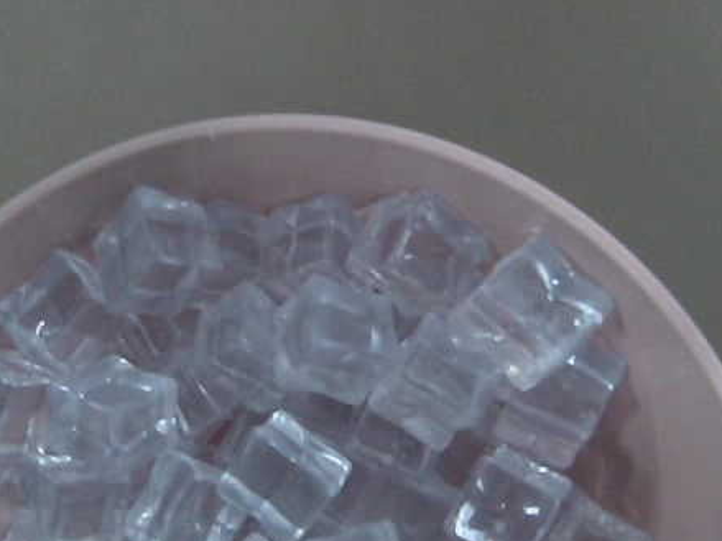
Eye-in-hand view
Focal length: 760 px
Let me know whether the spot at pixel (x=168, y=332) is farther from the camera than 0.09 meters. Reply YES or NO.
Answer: YES
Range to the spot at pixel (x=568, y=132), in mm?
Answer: That's 254 millimeters.
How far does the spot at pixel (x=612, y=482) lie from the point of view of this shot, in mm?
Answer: That's 184 millimeters.
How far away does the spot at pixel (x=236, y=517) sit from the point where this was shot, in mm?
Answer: Approximately 177 millimeters.
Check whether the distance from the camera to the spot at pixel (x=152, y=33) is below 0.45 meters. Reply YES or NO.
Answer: YES
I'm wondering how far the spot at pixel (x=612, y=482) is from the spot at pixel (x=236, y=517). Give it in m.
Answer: About 0.091 meters, straight-line.
